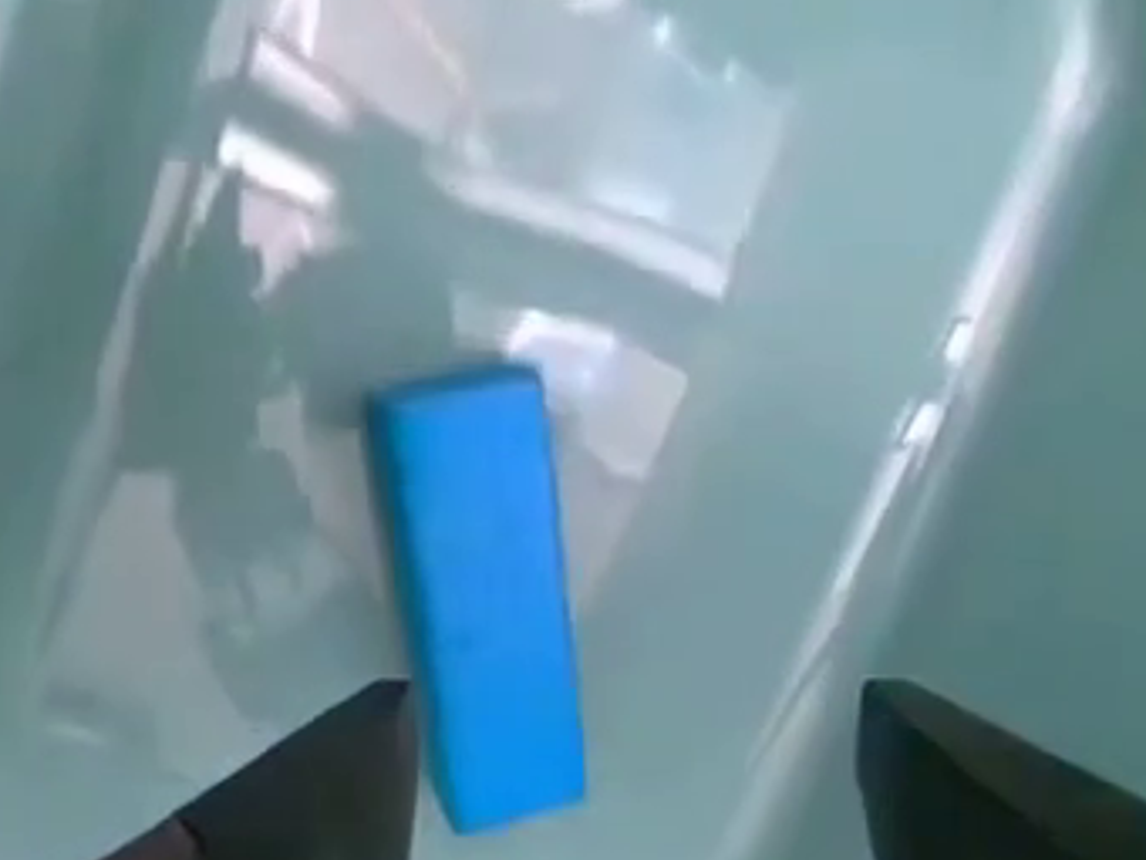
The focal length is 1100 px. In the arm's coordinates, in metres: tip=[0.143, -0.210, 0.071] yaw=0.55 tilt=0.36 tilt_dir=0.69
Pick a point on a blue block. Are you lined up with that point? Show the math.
Blue block: at (466, 473)
Going straight down, the gripper lands at: (466, 537)
Gap right in the image ≈ 0.000 m
Gap up in the image ≈ 0.009 m
Image right, in the arm's axes = (cos(yaw), sin(yaw)) = (cos(0.55), sin(0.55)) = (0.853, 0.523)
Image up, in the arm's axes = (-sin(yaw), cos(yaw)) = (-0.523, 0.853)
Move = gap right × image right + gap up × image up = 0.000 × (0.853, 0.523) + 0.009 × (-0.523, 0.853) = (-0.005, 0.008) m
Goal = tip + move = (0.143, -0.210) + (-0.005, 0.008) = (0.138, -0.202) m
Length of the move = √((-0.005)² + 0.008²) = 0.009 m
Lined up (within 0.02 m)? 0.009 < 0.02, so yes
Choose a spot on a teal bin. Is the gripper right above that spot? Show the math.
Teal bin: at (1026, 244)
Going straight down, the gripper lands at: (466, 537)
Gap right in the image ≈ 0.115 m
Gap up in the image ≈ 0.040 m
Image right, in the arm's axes = (cos(yaw), sin(yaw)) = (cos(0.55), sin(0.55)) = (0.853, 0.523)
Image up, in the arm's axes = (-sin(yaw), cos(yaw)) = (-0.523, 0.853)
Move = gap right × image right + gap up × image up = 0.115 × (0.853, 0.523) + 0.040 × (-0.523, 0.853) = (0.077, 0.094) m
Goal = tip + move = (0.143, -0.210) + (0.077, 0.094) = (0.220, -0.116) m
Length of the move = √(0.077² + 0.094²) = 0.122 m
Lined up (within 0.02 m)? 0.122 ≥ 0.02, so no
